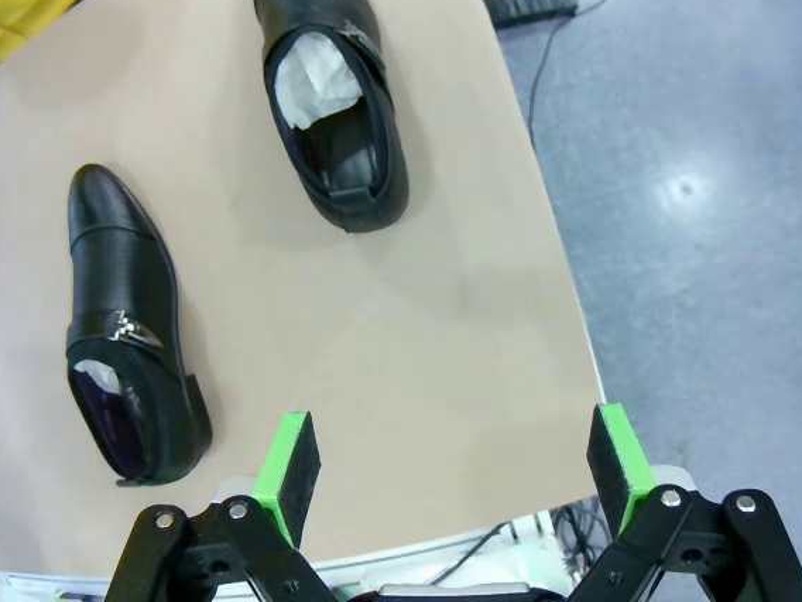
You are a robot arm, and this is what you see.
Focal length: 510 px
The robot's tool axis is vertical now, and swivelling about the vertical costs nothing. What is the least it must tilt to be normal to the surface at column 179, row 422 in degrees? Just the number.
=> 83
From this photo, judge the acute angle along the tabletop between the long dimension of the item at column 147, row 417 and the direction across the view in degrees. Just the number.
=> 70
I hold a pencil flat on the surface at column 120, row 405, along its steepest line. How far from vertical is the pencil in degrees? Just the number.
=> 71
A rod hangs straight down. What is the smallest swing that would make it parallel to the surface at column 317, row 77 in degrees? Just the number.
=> 45
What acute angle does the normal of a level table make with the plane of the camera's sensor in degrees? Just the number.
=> 81
